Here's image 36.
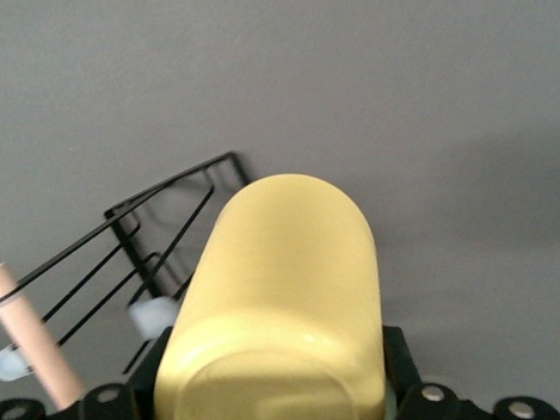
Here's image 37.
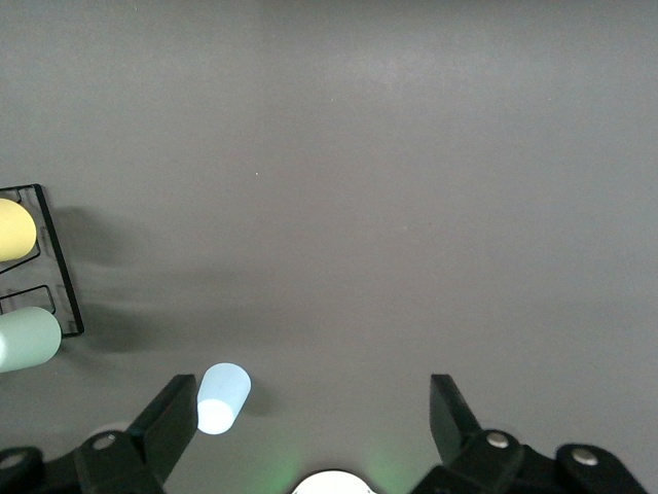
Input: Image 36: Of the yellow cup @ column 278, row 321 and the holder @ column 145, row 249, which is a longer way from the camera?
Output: the holder
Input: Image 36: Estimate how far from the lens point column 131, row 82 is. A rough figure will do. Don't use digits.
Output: thirty-six centimetres
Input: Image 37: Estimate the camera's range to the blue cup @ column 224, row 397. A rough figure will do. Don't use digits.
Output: fifty-five centimetres
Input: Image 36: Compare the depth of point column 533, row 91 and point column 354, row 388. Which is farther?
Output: point column 533, row 91
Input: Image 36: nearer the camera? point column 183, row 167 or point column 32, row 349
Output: point column 32, row 349
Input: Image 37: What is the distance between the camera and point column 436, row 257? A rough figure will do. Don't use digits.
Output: fifty-nine centimetres
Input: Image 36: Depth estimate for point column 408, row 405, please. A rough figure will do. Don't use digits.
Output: eleven centimetres
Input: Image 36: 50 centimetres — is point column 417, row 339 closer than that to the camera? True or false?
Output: true
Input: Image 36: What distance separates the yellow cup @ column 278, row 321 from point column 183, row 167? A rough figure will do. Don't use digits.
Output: twenty-nine centimetres
